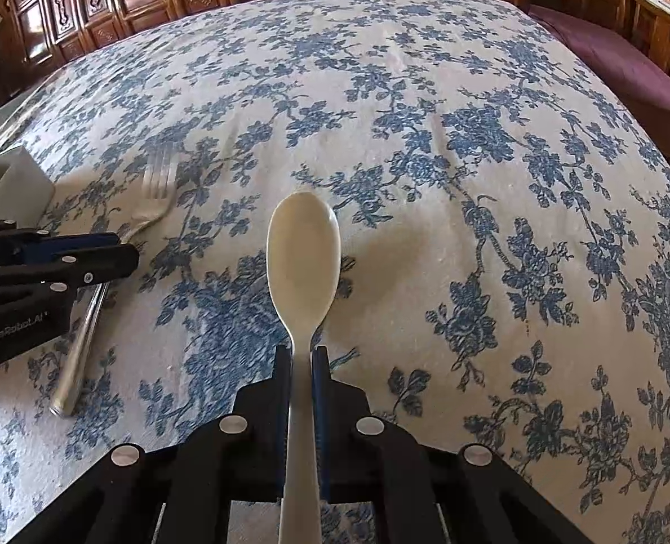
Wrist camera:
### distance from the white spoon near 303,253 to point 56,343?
0.150 meters

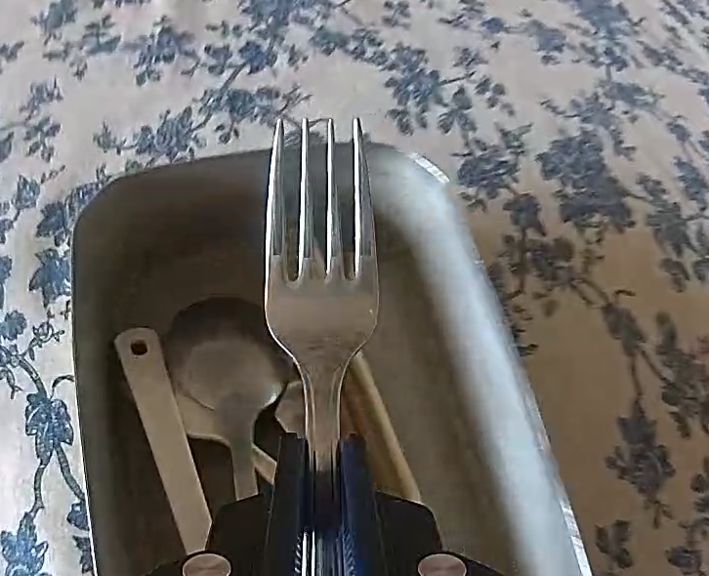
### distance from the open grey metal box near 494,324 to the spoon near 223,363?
0.088 meters

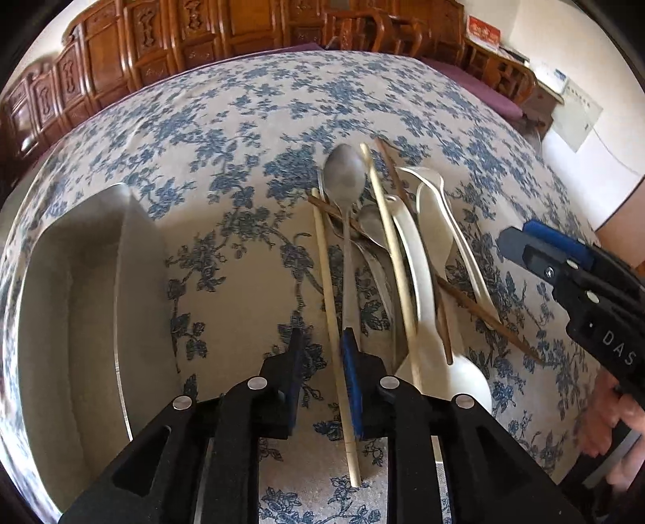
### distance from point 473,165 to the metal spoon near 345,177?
0.154 meters

